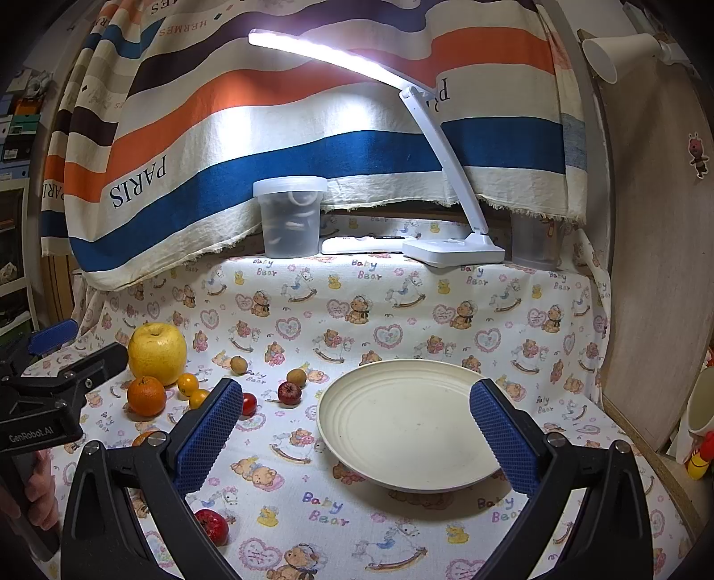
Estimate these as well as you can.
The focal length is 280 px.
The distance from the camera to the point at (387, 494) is 6.8in.
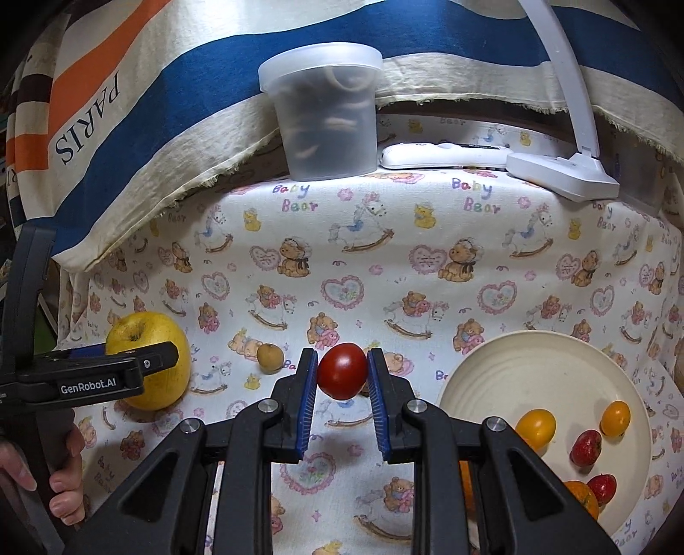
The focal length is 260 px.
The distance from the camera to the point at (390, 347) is 8.9in.
